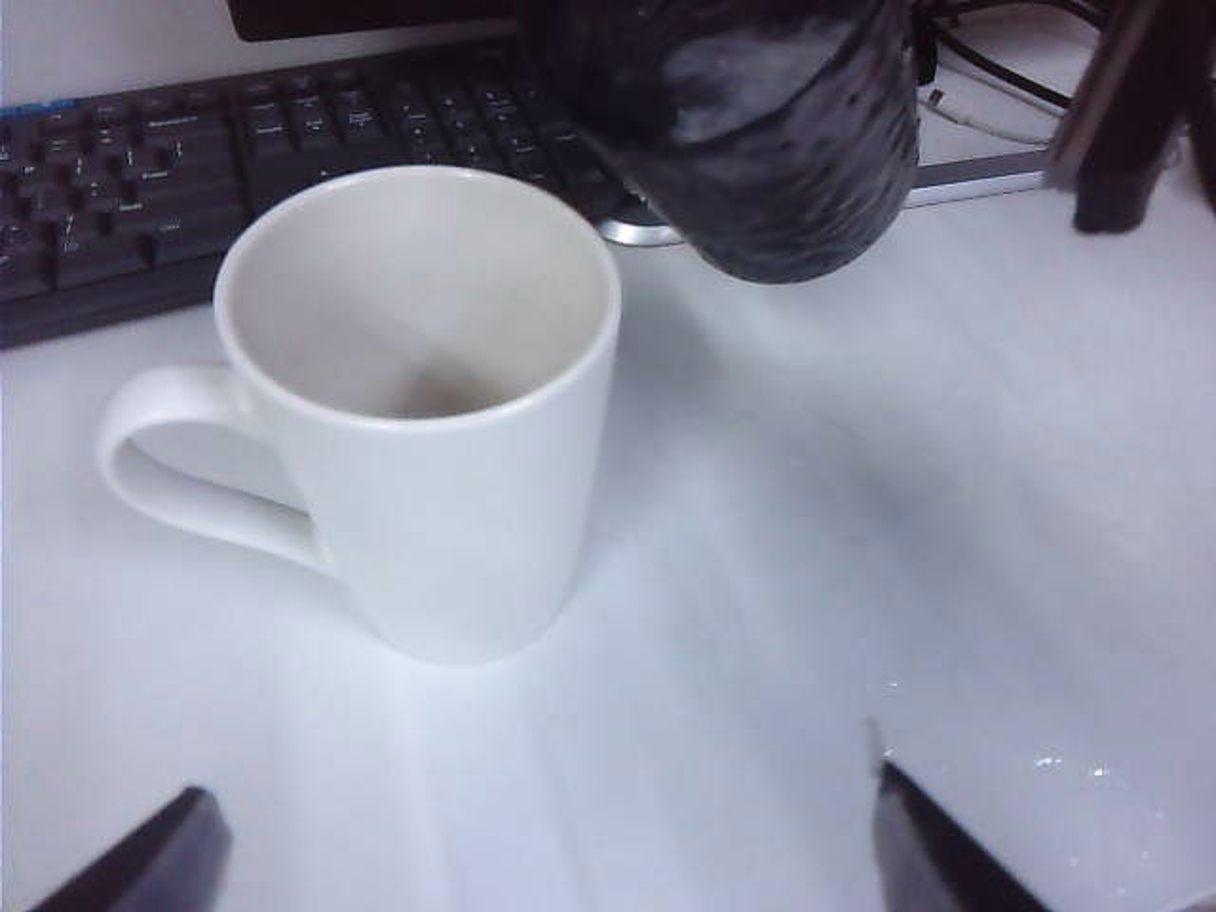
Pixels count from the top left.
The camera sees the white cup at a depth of 9 in.
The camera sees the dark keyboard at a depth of 14 in.
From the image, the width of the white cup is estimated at 4 in.
